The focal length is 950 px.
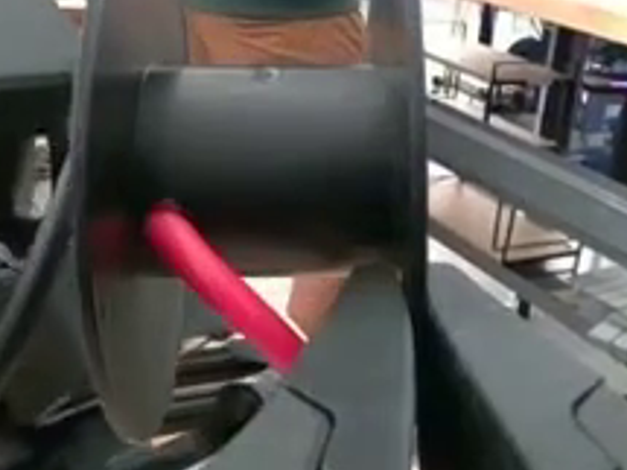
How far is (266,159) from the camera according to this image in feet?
0.399

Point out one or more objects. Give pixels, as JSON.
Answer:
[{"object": "red cord", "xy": [220, 281]}]

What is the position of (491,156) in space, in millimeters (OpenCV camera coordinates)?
(330, -149, 1747)

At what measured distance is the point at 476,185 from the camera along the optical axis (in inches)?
70.76

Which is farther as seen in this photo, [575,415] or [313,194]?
[313,194]

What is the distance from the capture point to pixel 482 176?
177.0 centimetres

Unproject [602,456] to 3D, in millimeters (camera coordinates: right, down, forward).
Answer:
(19, 15, 65)

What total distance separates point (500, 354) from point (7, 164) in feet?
0.660

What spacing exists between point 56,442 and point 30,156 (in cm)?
7.7

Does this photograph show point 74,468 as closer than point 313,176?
No

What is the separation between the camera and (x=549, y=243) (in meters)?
1.883

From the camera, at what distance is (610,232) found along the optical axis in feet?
4.890

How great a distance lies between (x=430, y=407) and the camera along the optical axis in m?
0.089

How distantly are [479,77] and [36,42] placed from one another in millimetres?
1751

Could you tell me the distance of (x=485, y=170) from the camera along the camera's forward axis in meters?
1.760

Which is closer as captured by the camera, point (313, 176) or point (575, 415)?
point (575, 415)

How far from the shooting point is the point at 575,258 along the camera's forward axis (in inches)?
73.30

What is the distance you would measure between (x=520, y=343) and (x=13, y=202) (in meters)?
0.211
